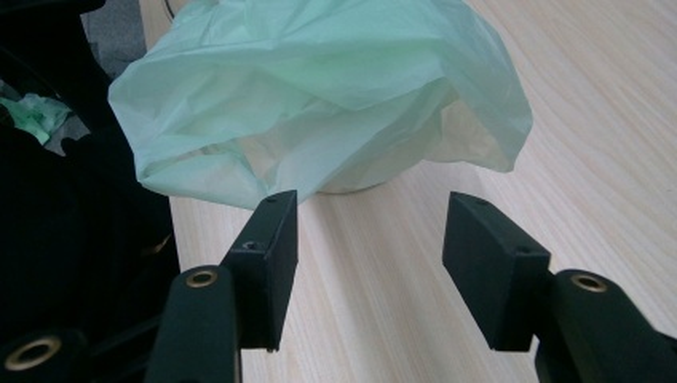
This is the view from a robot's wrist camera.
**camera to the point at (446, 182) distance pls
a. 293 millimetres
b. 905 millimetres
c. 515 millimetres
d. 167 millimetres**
a.

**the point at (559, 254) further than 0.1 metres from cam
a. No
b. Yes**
b.

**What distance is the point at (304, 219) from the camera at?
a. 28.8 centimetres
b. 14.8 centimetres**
a.

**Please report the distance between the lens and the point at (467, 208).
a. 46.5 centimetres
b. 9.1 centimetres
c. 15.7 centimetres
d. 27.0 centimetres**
b.

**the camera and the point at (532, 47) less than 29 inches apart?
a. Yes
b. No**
a.

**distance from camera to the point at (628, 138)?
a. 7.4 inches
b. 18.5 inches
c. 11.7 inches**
c.

